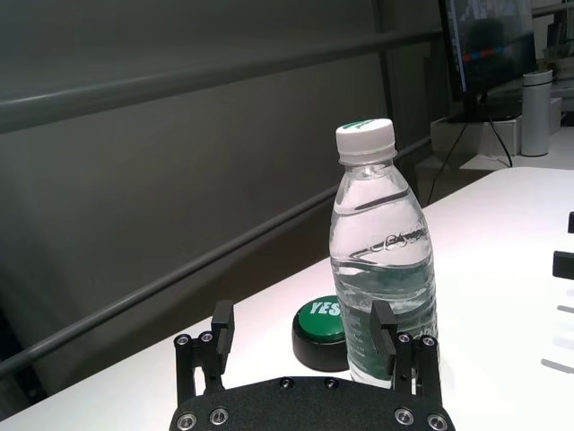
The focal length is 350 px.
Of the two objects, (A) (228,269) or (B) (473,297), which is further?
(A) (228,269)

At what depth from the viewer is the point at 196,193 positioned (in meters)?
0.916

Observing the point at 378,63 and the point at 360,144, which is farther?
the point at 378,63

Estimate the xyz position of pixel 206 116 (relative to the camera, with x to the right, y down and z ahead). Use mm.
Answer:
(-196, -251, 893)

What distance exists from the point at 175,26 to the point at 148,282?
24.02 inches

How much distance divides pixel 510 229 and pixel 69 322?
0.888 meters

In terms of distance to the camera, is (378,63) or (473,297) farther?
(378,63)

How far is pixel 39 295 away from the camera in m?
0.744

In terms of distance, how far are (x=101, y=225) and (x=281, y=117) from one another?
1.851 ft

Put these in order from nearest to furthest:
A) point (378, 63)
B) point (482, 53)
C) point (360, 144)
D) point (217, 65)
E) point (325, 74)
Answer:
point (360, 144) → point (217, 65) → point (482, 53) → point (325, 74) → point (378, 63)

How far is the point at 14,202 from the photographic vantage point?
68.6cm

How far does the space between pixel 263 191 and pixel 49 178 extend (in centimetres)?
53.5

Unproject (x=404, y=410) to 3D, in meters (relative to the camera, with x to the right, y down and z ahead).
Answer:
(0.034, 0.055, 0.098)

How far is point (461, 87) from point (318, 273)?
62.2 centimetres

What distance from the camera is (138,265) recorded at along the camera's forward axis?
0.858 m

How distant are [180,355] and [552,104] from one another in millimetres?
1255

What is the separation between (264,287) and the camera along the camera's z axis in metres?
1.113

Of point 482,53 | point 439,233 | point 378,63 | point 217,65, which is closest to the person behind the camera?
point 439,233

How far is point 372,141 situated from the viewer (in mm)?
191

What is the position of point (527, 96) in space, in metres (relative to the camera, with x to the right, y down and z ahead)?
(0.617, -0.299, 0.880)

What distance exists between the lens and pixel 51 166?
71.1cm

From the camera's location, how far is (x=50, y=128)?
698 mm

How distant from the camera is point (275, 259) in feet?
3.684
